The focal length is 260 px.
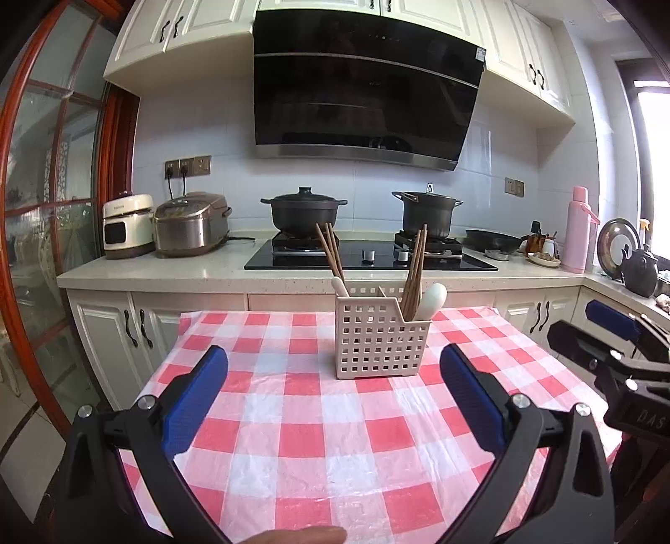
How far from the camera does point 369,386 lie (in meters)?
0.382

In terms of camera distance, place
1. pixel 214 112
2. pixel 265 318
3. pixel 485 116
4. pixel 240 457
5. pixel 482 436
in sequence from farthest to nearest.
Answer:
1. pixel 485 116
2. pixel 214 112
3. pixel 265 318
4. pixel 240 457
5. pixel 482 436

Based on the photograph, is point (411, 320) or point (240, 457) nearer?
point (240, 457)

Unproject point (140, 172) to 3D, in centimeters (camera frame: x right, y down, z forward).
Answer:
(-99.8, -53.2, 98.2)

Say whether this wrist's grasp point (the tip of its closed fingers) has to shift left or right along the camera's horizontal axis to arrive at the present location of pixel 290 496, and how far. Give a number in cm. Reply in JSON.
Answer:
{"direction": "left", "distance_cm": 4.6}

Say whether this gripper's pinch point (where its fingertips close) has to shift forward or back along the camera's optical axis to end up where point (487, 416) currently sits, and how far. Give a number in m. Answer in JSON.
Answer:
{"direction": "back", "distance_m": 0.063}

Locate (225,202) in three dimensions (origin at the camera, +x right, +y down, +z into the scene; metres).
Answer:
(-0.429, -0.288, 0.933)

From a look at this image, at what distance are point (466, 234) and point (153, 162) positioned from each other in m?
1.684

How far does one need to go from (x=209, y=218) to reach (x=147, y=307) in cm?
36.9

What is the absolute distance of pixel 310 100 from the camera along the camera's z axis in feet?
2.668

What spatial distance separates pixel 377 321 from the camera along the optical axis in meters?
0.366

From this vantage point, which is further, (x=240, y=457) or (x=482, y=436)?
(x=240, y=457)

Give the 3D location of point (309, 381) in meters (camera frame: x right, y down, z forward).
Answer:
(-0.039, 0.171, 0.394)

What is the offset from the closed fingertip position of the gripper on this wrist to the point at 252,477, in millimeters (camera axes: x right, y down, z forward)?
(-91, 190, 81)

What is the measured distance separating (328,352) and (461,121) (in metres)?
1.061

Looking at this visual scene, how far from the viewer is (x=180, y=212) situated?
28.65 inches

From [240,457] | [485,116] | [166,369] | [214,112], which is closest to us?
[240,457]

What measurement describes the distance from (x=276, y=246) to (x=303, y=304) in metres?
0.256

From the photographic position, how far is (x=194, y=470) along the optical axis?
0.202 metres

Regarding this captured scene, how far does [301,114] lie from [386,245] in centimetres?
62.1

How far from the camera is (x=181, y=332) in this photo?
548 mm

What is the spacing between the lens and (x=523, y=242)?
108.2 cm

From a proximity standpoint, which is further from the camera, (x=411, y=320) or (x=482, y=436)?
(x=411, y=320)

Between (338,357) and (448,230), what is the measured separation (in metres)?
0.711

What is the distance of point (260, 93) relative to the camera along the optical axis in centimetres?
76.3

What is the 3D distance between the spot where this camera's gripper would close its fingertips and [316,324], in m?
0.467

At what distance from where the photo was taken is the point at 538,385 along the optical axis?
1.087 ft
